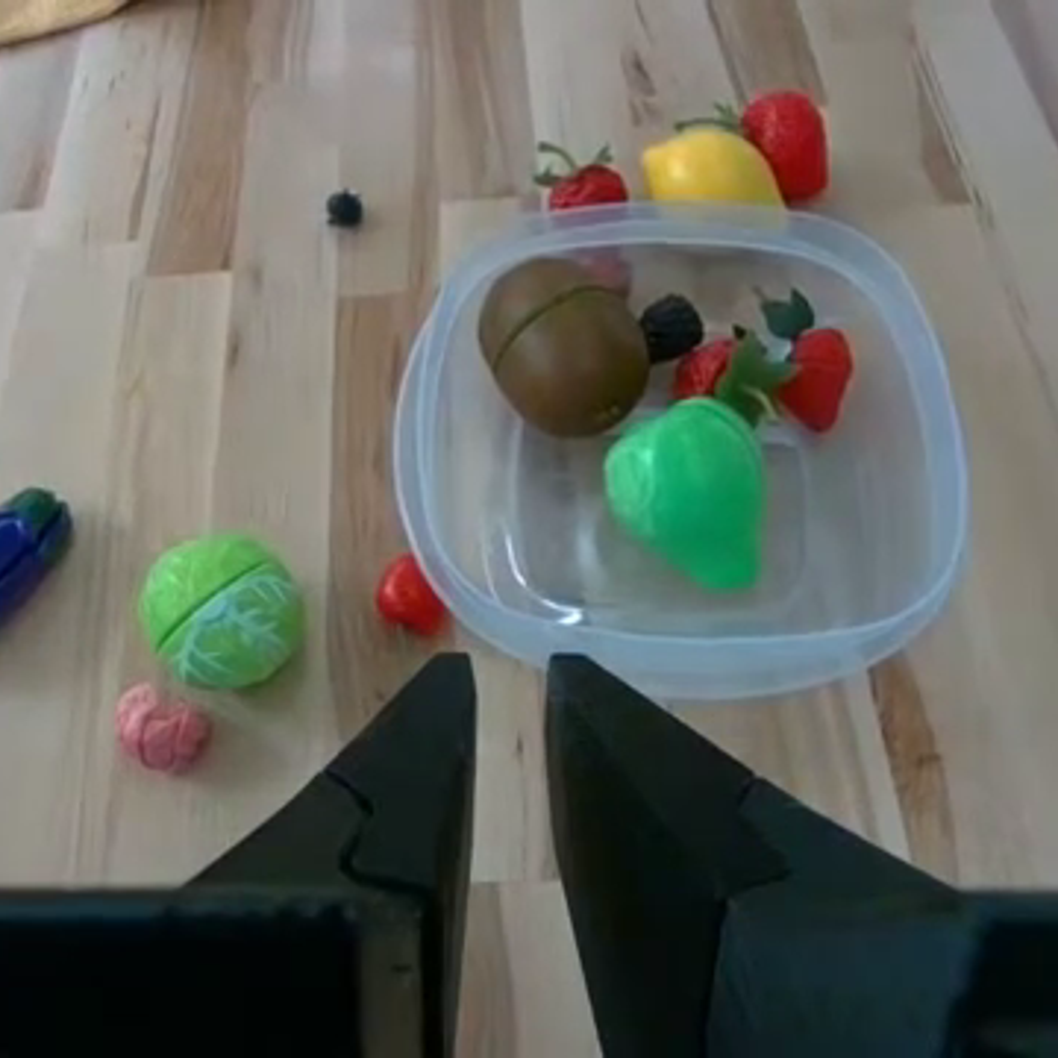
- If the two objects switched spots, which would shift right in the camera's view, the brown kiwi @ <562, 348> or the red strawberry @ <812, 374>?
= the brown kiwi
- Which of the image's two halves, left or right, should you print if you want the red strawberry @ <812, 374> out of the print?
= left
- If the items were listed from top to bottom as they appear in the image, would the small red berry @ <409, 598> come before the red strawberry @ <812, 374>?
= no
